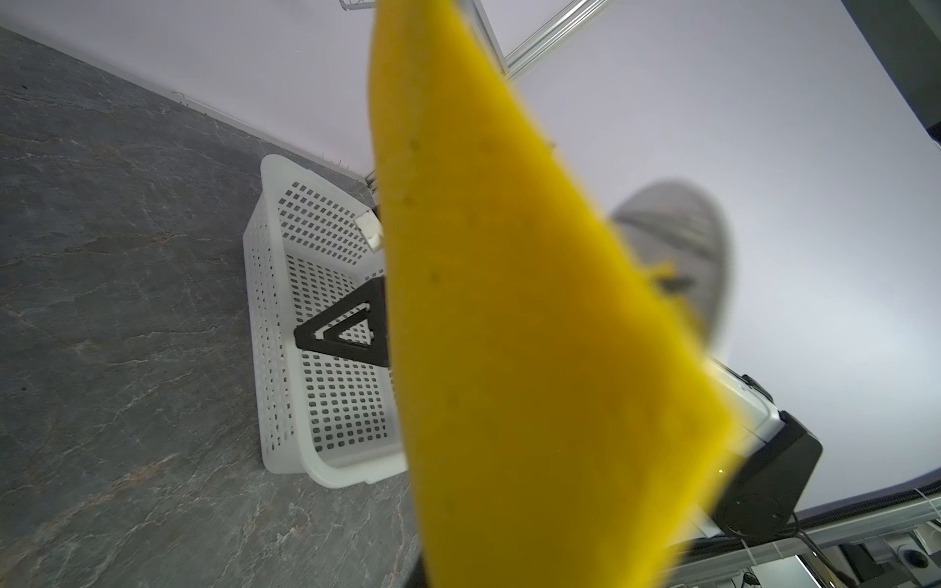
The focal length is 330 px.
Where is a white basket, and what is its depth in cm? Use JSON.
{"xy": [328, 423], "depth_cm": 39.9}
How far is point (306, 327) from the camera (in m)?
0.257
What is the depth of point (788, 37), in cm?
59.8
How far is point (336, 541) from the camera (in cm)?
34.4
